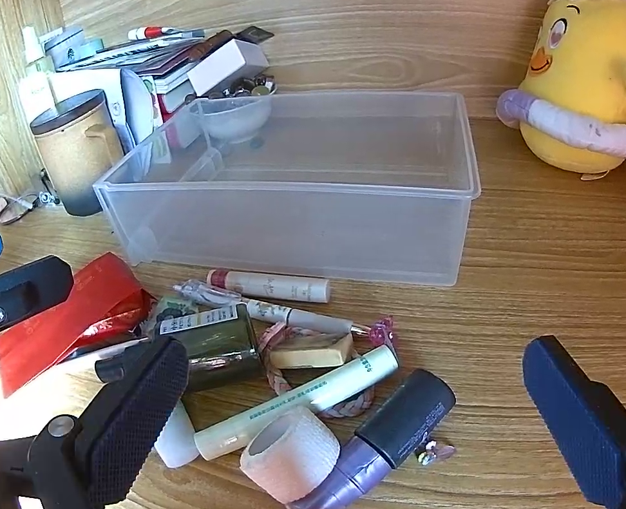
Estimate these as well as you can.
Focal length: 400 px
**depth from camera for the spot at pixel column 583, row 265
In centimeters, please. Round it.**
23 centimeters

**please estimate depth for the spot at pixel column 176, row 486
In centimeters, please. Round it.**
17 centimeters

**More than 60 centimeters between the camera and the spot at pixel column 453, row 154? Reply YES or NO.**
NO

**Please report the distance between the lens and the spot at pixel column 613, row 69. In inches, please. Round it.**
8 inches

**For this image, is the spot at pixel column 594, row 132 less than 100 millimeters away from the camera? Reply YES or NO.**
NO

